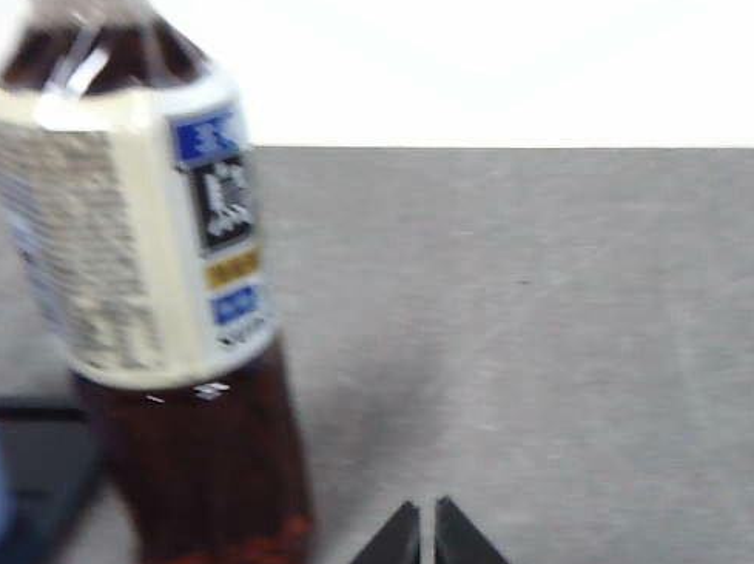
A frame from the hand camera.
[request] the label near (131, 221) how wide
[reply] 61 millimeters.
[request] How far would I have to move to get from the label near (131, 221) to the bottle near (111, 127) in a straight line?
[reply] 22 millimeters.
